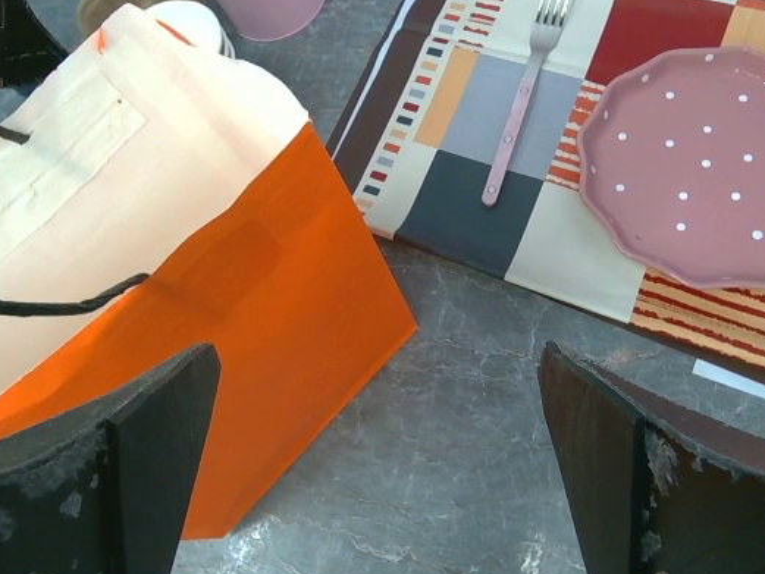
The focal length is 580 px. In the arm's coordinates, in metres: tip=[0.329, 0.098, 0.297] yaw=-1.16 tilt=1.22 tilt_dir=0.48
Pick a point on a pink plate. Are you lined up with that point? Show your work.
Pink plate: at (718, 151)
Where the gripper would land if it went straight down: (454, 441)
Error right in the picture ≈ 0.209 m
Error up in the picture ≈ 0.204 m
Picture right, in the arm's axes = (cos(yaw), sin(yaw)) = (cos(-1.16), sin(-1.16)) = (0.399, -0.917)
Picture up, in the arm's axes = (-sin(yaw), cos(yaw)) = (0.917, 0.399)
Move = error right × picture right + error up × picture up = 0.209 × (0.399, -0.917) + 0.204 × (0.917, 0.399) = (0.270, -0.110) m
Goal = tip + move = (0.329, 0.098) + (0.270, -0.110) = (0.599, -0.012) m
Length of the move = √(0.270² + (-0.110)²) = 0.292 m
Lined up (within 0.02 m)? 0.292 ≥ 0.02, so no
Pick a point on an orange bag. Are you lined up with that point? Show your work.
Orange bag: at (285, 284)
Where the gripper would land if it went straight down: (454, 441)
Error right in the picture ≈ -0.057 m
Error up in the picture ≈ 0.053 m
Picture right, in the arm's axes = (cos(yaw), sin(yaw)) = (cos(-1.16), sin(-1.16)) = (0.399, -0.917)
Picture up, in the arm's axes = (-sin(yaw), cos(yaw)) = (0.917, 0.399)
Move = error right × picture right + error up × picture up = -0.057 × (0.399, -0.917) + 0.053 × (0.917, 0.399) = (0.026, 0.073) m
Goal = tip + move = (0.329, 0.098) + (0.026, 0.073) = (0.355, 0.171) m
Length of the move = √(0.026² + 0.073²) = 0.077 m
Lined up (within 0.02 m)? 0.077 ≥ 0.02, so no
